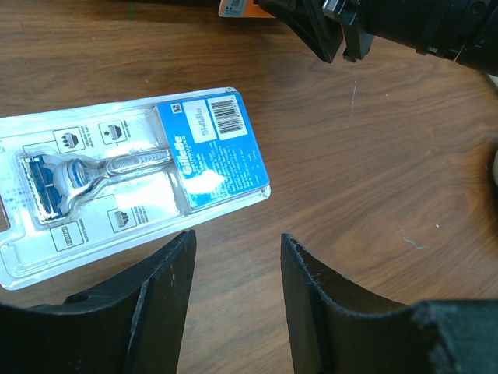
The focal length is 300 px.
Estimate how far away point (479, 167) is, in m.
0.449
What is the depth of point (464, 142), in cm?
44.1
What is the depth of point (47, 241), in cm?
19.0
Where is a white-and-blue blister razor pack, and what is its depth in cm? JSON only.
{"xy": [132, 180], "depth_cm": 22.0}
